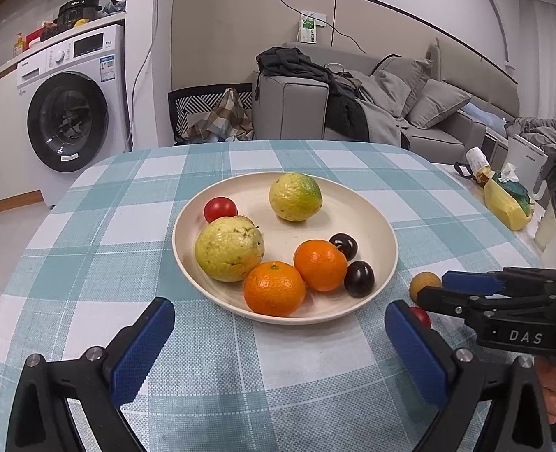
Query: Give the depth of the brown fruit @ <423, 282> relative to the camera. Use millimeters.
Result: ~175 mm.
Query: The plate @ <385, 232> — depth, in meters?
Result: ~0.222 m.
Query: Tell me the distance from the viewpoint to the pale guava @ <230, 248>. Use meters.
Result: ~0.162 m.
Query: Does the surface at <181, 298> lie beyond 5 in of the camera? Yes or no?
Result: Yes.
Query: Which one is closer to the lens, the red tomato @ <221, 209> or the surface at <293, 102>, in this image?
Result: The red tomato @ <221, 209>.
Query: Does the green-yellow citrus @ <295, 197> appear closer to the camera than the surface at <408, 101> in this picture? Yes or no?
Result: Yes.
